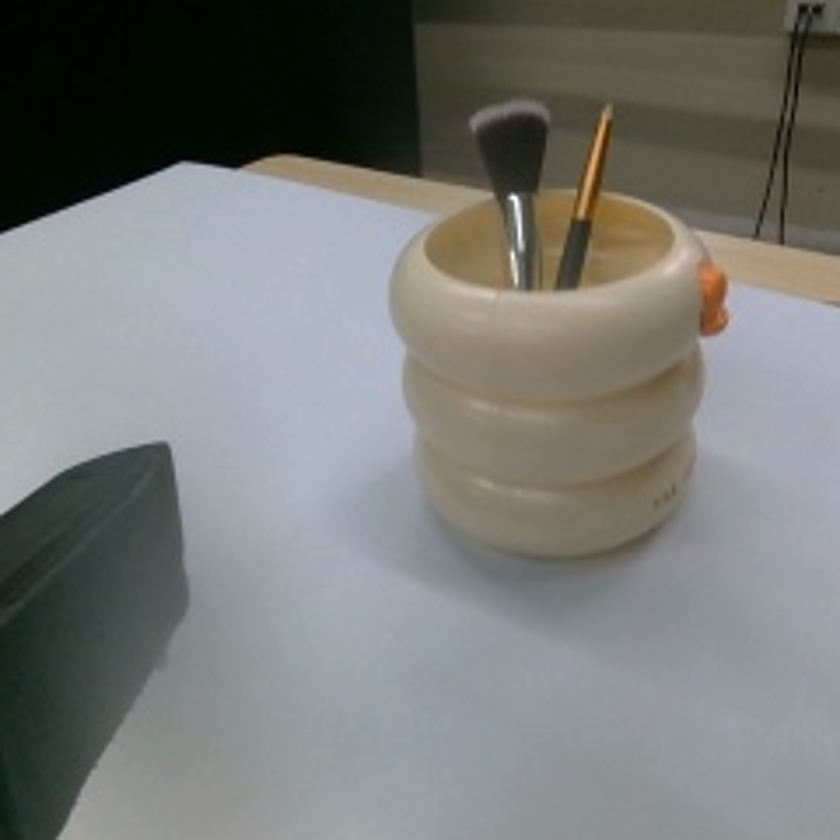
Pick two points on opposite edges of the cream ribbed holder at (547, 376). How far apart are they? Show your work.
Physical span ~ 9.4 cm
Edges: (404, 374), (701, 374)
Span in pixels = 701 - 404 = 297 px
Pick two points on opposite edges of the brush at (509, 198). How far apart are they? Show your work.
Physical span ~ 5.5 cm
Edges: (509, 103), (509, 271)
Span in pixels = 271 - 103 = 168 px
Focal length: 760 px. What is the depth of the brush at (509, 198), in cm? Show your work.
Depth = focal length * physical span / span in pixels = 760 * 5.5 / 168 = 24.9 cm
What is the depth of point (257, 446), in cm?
32.4
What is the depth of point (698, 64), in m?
1.390
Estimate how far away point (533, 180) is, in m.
0.255
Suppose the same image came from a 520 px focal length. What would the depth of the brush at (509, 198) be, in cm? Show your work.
Depth = focal length * physical span / span in pixels = 520 * 5.5 / 168 = 17.0 cm
